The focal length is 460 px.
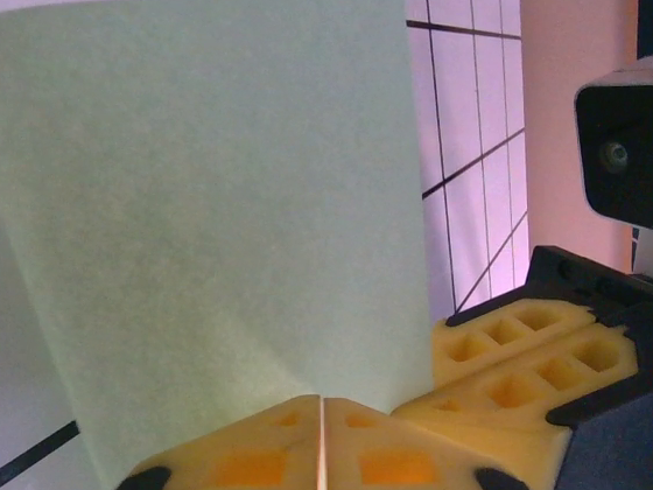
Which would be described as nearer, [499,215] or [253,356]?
[253,356]

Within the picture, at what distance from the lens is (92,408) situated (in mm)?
104

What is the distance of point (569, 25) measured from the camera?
54.3 cm

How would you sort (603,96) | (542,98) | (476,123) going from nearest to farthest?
(603,96) → (476,123) → (542,98)

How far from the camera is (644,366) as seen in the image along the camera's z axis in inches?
4.18

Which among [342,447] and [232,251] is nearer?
[342,447]

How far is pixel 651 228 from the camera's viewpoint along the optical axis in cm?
13.1

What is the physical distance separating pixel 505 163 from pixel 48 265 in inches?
18.08

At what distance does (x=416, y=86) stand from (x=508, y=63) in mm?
259

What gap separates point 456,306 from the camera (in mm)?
352

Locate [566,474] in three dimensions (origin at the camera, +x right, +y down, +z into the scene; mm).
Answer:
(52, 50, 100)

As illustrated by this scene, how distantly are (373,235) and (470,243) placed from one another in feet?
0.968

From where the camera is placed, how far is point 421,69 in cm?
28.4

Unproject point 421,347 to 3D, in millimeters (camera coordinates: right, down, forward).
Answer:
(23, 25, 112)

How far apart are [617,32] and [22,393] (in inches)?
25.32

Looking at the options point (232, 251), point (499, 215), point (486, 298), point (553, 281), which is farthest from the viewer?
point (499, 215)

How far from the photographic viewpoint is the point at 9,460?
96 millimetres

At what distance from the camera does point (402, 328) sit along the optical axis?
0.109m

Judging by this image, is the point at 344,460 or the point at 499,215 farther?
the point at 499,215

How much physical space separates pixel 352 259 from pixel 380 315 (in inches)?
0.61

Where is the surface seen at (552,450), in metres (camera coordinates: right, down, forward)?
(0.047, 0.043, 0.096)

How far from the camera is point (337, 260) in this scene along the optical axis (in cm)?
10.0

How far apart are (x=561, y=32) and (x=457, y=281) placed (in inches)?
15.13
